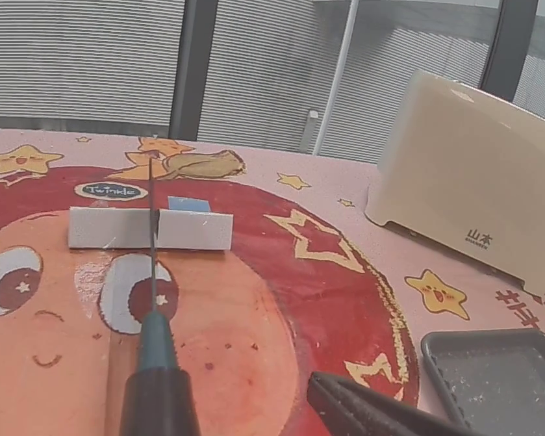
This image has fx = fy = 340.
Input: How far away does the point at column 288, row 425 sit from the point where this was shot in centimeters? Roughly is fine.
Output: The estimated depth of the point at column 288, row 425 from the camera is 15 centimetres.
Input: is the point at column 424, row 296 behind the point at column 39, row 409 depth-wise
Output: Yep
Input: Camera-to-point at column 255, row 392 range in centimeters? Roughly is fine.
Output: The range from the camera to the point at column 255, row 392 is 16 centimetres.
Input: Is the camera closer to the point at column 172, row 65 than to the point at column 390, row 275?
Output: Nope
Input: Depth reading at the point at column 225, row 364 in centimeters? Roughly is fine.
Output: Seen from the camera, the point at column 225, row 364 lies at a depth of 17 centimetres.
Input: How far apart, point to point, are the point at column 288, row 425 and the point at column 172, row 65 in centimeters? Roughly is fine.
Output: Straight-line distance, the point at column 288, row 425 to the point at column 172, row 65: 114 centimetres.
Input: distance between the point at column 39, row 409 and the point at column 225, row 364 in centimeters? Roughly is fine.
Output: The actual distance between the point at column 39, row 409 and the point at column 225, row 364 is close to 9 centimetres.
